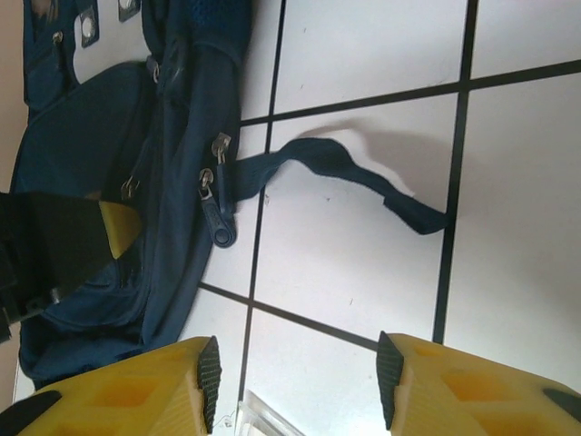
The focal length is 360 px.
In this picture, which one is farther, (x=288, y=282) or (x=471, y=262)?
(x=288, y=282)

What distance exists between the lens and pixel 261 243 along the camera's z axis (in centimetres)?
19.1

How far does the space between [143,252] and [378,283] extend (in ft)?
0.497

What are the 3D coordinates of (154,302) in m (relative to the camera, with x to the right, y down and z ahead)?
(-0.079, 0.047, 0.209)

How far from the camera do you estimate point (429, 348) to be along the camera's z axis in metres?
0.079

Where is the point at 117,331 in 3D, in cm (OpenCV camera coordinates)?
(-11.7, 7.5, 24.2)

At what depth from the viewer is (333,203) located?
16.1 cm

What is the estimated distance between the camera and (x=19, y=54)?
55.0 cm

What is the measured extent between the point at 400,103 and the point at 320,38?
60 mm

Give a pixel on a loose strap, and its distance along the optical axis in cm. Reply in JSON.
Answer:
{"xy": [336, 168], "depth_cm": 15.9}

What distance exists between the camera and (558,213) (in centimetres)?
10.5

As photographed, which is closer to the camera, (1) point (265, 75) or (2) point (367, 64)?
(2) point (367, 64)

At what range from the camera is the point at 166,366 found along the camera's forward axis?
72mm

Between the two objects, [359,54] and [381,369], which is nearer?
[381,369]

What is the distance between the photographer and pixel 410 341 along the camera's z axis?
0.272 feet

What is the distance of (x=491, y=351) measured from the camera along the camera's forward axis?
114mm

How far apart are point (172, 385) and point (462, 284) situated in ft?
0.324

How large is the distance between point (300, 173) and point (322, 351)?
0.276 feet
